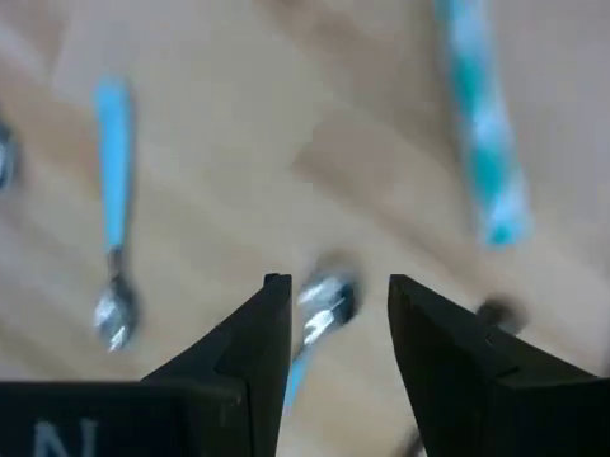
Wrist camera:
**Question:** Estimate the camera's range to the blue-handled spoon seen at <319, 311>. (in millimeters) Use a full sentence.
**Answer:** The blue-handled spoon seen at <319, 311> appears at a camera distance of 212 mm.

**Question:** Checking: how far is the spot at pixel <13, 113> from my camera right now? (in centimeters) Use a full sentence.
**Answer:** The estimated depth of the spot at pixel <13, 113> from the camera is 22.7 cm.

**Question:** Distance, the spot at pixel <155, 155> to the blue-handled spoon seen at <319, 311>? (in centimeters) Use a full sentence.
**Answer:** A string stretched from the spot at pixel <155, 155> to the blue-handled spoon seen at <319, 311> would measure 11.5 cm.

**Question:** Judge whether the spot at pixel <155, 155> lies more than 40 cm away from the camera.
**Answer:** no

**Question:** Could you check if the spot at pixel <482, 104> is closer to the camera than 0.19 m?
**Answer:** yes

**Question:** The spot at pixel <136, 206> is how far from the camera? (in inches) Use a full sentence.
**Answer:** Along the camera's viewing axis, the spot at pixel <136, 206> is 8.9 in out.

